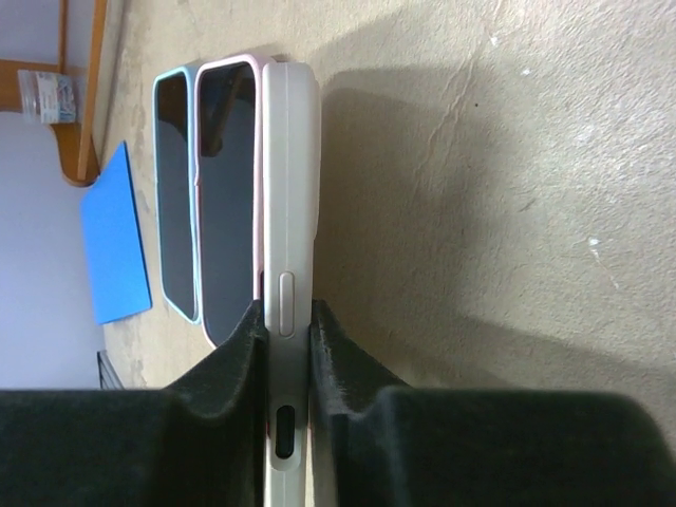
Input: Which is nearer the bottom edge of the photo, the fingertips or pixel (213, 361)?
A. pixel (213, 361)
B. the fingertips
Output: A
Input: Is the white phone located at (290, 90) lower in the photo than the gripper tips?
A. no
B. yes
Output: A
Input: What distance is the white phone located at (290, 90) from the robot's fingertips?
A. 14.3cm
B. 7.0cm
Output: B
